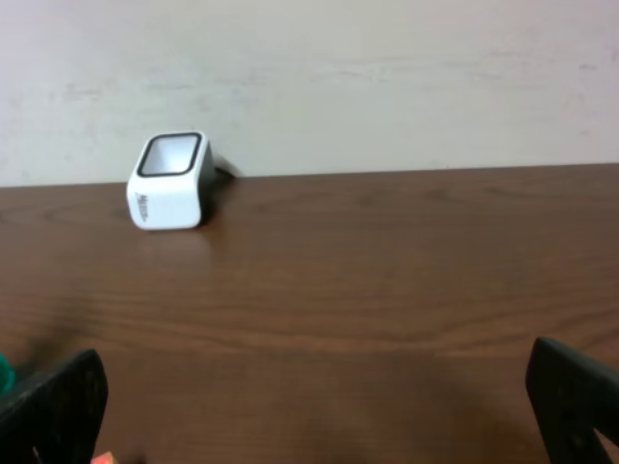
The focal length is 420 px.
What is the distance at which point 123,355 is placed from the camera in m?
0.33

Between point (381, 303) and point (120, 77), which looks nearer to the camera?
point (381, 303)

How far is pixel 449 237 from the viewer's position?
0.43 m

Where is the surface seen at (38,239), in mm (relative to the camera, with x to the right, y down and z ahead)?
(-339, 9, 518)

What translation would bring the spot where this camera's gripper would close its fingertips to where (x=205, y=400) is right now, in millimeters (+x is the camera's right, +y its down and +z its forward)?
(-71, 82, 193)

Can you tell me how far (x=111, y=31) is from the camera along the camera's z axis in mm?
542

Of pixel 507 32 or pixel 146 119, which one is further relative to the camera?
pixel 146 119

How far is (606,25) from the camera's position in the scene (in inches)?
18.76

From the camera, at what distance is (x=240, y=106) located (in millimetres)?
572

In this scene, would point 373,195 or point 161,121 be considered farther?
point 161,121

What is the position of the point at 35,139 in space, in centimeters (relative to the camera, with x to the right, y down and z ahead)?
(-42.0, -14.2, 63.4)

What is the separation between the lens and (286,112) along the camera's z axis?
569mm

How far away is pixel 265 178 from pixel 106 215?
0.22m

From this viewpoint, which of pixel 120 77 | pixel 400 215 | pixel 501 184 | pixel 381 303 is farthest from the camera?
pixel 120 77

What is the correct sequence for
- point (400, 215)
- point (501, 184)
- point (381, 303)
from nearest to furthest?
point (381, 303) → point (400, 215) → point (501, 184)

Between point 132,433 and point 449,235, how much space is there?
0.33 metres

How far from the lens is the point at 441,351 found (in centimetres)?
30.5

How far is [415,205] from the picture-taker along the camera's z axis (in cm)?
49.6

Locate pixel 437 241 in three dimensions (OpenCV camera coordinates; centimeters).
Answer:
(13.1, 1.0, 42.7)

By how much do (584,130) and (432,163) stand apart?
19.2cm

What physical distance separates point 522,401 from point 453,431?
0.169ft

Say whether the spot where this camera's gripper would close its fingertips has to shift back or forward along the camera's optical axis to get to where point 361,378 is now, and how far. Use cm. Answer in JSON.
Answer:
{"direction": "forward", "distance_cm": 19.6}

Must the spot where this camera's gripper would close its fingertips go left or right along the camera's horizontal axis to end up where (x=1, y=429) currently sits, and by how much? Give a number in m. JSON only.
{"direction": "left", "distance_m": 0.047}

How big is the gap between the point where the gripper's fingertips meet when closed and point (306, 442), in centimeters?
18.6

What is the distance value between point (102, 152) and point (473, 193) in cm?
53.4

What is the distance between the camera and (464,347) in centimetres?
30.6

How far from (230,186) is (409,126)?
0.26 meters
